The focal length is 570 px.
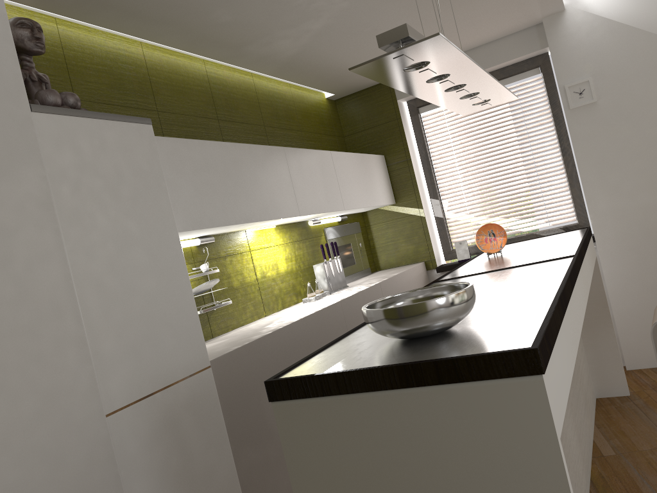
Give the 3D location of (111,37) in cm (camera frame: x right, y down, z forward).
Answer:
(-108, -104, 284)

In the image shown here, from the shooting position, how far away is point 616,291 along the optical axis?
417cm

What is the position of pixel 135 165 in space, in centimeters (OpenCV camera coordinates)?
(-73, -30, 215)

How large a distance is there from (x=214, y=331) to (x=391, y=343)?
1721mm

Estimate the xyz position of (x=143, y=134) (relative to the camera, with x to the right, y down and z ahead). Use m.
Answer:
(-0.72, -0.44, 2.22)

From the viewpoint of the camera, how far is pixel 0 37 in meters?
1.76

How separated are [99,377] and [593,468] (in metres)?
2.45

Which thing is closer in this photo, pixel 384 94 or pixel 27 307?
pixel 27 307

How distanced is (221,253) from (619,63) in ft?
10.1

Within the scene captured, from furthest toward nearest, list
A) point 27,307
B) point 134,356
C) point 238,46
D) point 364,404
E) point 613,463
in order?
point 238,46
point 613,463
point 134,356
point 27,307
point 364,404

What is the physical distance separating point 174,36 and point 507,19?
2373mm

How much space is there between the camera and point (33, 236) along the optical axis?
5.62 feet

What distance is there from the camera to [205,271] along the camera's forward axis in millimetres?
2996

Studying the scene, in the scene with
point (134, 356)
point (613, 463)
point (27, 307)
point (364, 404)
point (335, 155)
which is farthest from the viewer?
point (335, 155)

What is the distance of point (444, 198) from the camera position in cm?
497

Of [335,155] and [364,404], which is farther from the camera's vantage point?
[335,155]

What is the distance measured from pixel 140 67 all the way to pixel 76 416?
193 cm

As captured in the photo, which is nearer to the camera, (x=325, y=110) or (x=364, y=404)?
(x=364, y=404)

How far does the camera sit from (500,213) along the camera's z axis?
15.7 feet

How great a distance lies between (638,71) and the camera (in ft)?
13.0

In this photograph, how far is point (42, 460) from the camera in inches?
62.7

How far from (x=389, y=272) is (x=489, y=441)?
3.47m

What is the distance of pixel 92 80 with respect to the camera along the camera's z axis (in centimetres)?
267
